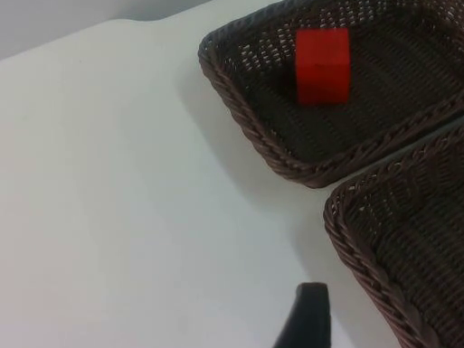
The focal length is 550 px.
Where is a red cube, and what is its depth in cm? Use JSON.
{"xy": [322, 49], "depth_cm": 50.3}
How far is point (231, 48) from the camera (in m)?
0.52
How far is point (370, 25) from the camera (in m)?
0.59
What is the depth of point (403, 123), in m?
0.46
